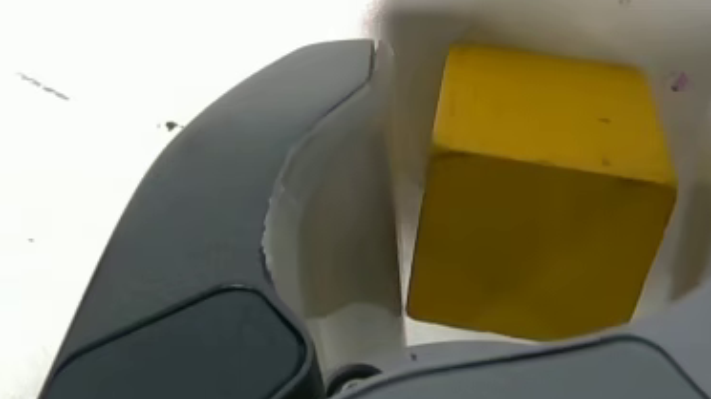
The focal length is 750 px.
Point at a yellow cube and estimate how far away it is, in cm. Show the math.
Pixel: (541, 212)
Edge pixels: (425, 180), (669, 216)
Apparent size = sqrt((669 - 425)**2 + (216 - 180)**2) = 247 px
Actual size ~ 3.8 cm
Depth = focal length * actual size / apparent size = 750 * 3.8 / 247 = 11.5 cm
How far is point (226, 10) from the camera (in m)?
0.158
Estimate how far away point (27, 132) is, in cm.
18.4
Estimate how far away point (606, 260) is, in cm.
12.1
